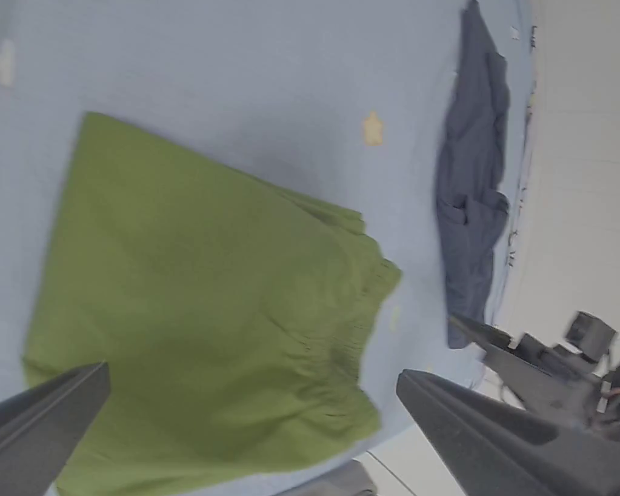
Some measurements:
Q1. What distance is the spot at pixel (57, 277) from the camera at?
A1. 14.9 centimeters or so.

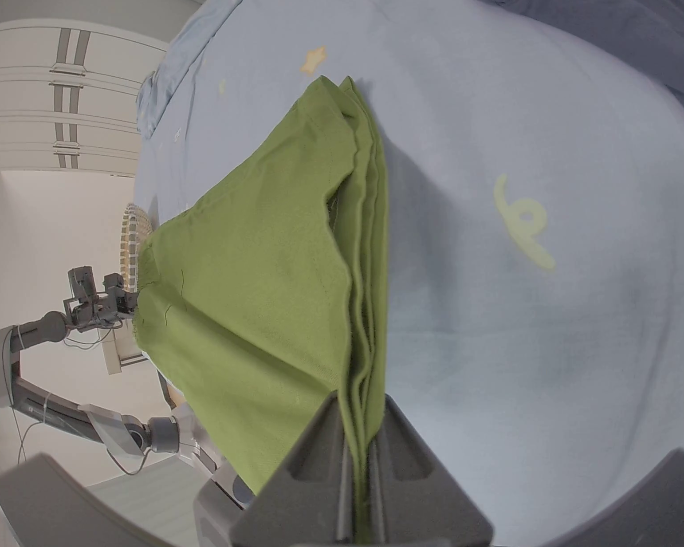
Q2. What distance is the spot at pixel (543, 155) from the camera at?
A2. 8.3 centimeters or so.

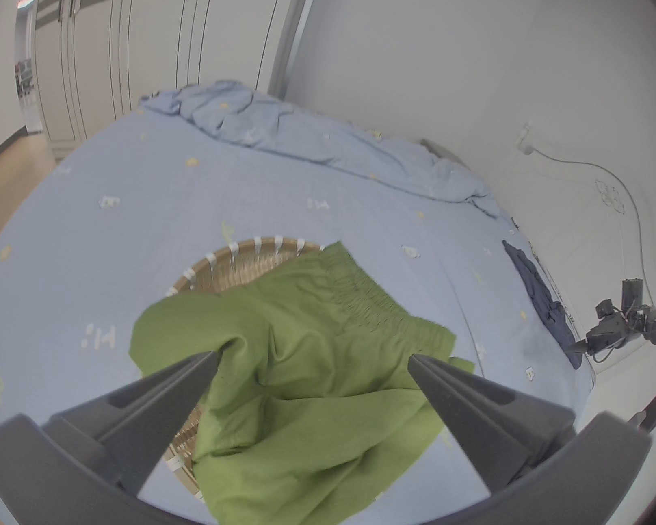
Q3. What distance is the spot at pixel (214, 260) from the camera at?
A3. 19.1 centimeters or so.

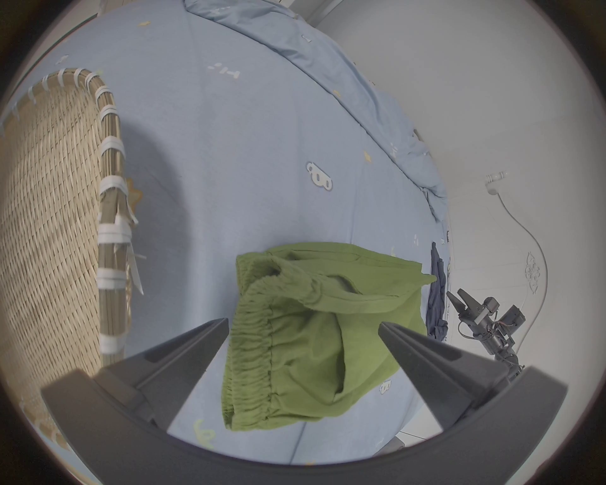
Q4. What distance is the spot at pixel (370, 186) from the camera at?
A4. 31.9 centimeters or so.

